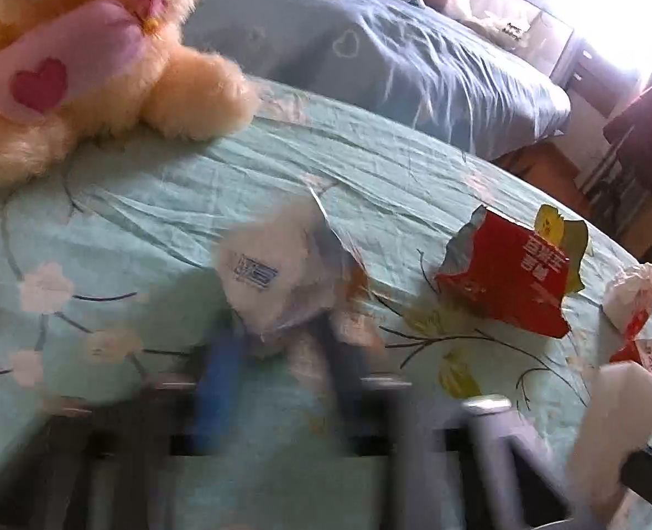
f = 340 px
the surface at column 460, row 51 distance to camera: 45.8 centimetres
the surface at column 60, row 99 depth estimate: 10.9 centimetres
proximity winner the surface at column 559, row 190 vs the surface at column 497, row 95: The surface at column 497, row 95
the surface at column 132, row 426 distance from viewpoint: 6.1 centimetres
spatial distance the surface at column 559, row 190 to the surface at column 236, row 134: 217.6 centimetres
